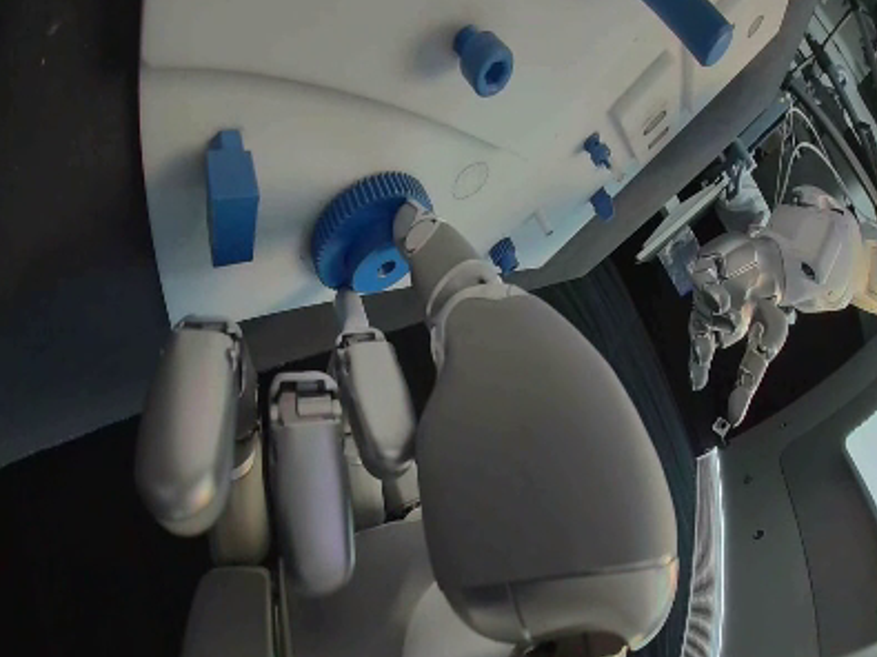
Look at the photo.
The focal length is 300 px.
1. Seen from the camera, which is farther off, the gear or the blue block?
gear
2. how long is the thing, the blue block
Measure in centimetres. Leave out the unit.
3.1
3. Can you measure the gear to the spool? Measure in centimetres. Leave out the unit.
7.2
4. Give the depth of the spool relative to the camera. Measure in centimetres. Leave out the unit.
6.1
